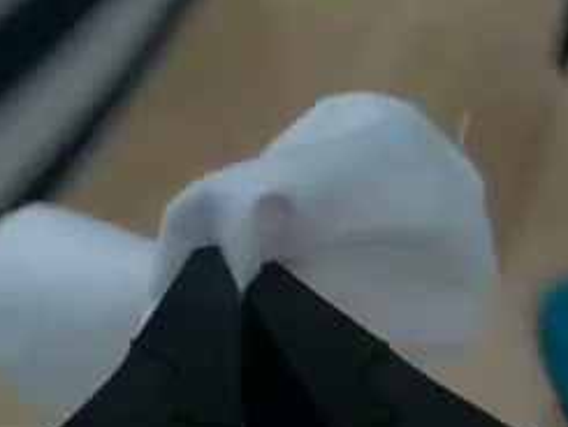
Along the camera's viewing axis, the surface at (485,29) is 55.3 cm out.
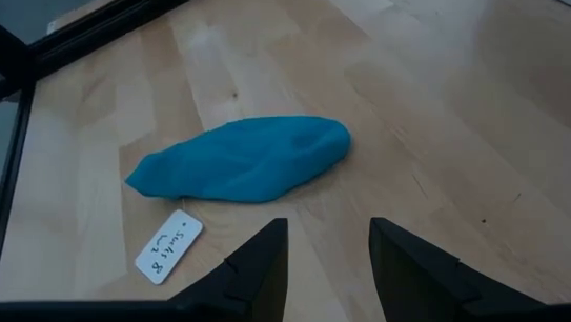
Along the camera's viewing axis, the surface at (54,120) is 42.3 cm out.
